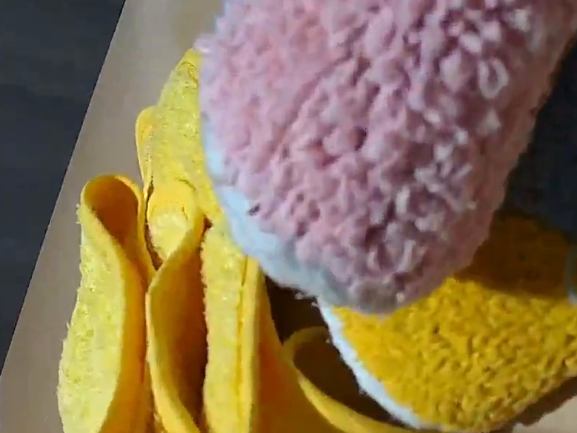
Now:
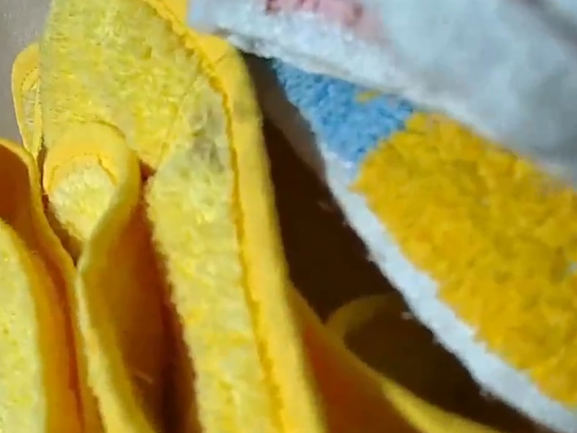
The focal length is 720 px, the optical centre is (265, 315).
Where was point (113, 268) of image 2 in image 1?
[174, 287]
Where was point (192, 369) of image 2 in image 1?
[207, 359]
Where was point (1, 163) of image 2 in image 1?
[120, 197]
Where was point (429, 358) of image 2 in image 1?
[337, 368]
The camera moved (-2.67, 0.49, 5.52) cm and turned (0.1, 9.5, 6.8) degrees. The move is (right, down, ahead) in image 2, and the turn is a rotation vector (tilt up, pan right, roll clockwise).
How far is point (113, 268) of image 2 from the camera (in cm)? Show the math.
Same point in image 1: (174, 287)
Lens distortion: small
Without the rotation = (174, 287) rotated by (-0.1, -9.5, -6.8) degrees = (46, 306)
Disparity in x = 46 - 113 = -67 px
Pixels from centre = 46 - 265 = -219 px
Depth = (focal length × move right - pixels from centre × move ahead) / disparity = (720 × (-2.67) - (-219) × 5.52) / (-67) = (-1922.4 - (-1208.88)) / (-67) = -713.52 / (-67) = 10.6 cm
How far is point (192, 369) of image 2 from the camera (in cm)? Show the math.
Same point in image 1: (207, 359)
Lens distortion: small
Without the rotation = (207, 359) rotated by (-0.1, -9.5, -6.8) degrees = (90, 375)
Disparity in x = 90 - 192 = -102 px
Pixels from centre = 90 - 265 = -175 px
Depth = (focal length × move right - pixels from centre × move ahead) / disparity = (720 × (-2.67) - (-175) × 5.52) / (-102) = (-1922.4 - (-966)) / (-102) = -956.4 / (-102) = 9.4 cm
